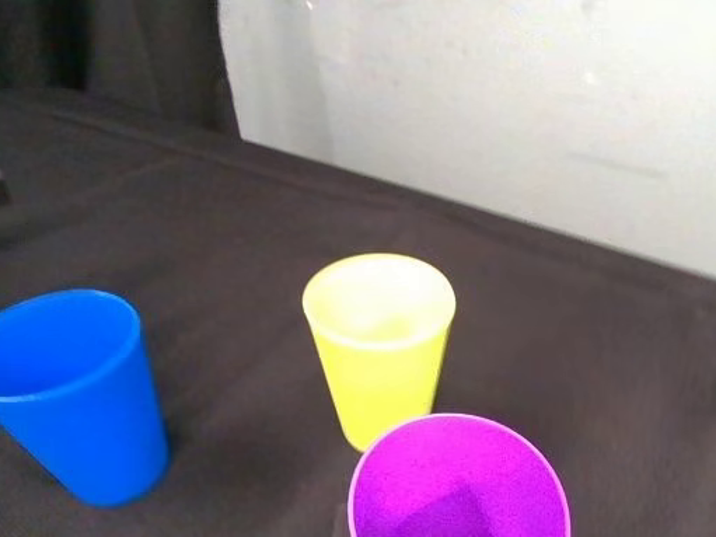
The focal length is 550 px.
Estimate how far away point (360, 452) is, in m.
0.28
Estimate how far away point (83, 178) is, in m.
0.50
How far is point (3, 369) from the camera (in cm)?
22.4
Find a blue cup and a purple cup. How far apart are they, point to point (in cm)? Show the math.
Blue cup: pixel (60, 393), depth ≈ 19.2 cm
Purple cup: pixel (460, 518), depth ≈ 18.1 cm
Gap across the image ≈ 14.5 cm
Depth gap = 19.2 − 18.1 = 1.1 cm
Distance = √(gap across the image² + depth gap²) = √(14.5² + 1.1²) = 14.5 cm
